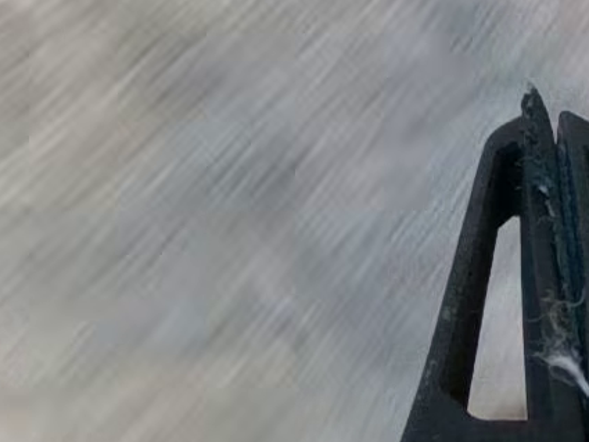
> Depth-wise, the spot at (185, 362) or the spot at (69, 78): which comes first?
the spot at (69, 78)
> Can you tell how far the spot at (309, 142) is from the camera?
11.5 inches
> In the actual world, the spot at (309, 142) is how far from the spot at (106, 337)?
3.6 inches
> Where along the depth axis is the spot at (3, 313), counting from the camera?
11.7 inches
> Distance of the spot at (185, 136) from the lens?
11.1 inches
> Please compute the straight-line distance between the spot at (185, 362) and the spot at (185, 136).
3.3 inches
> Need depth of the spot at (106, 337) from the camera.
12.2 inches
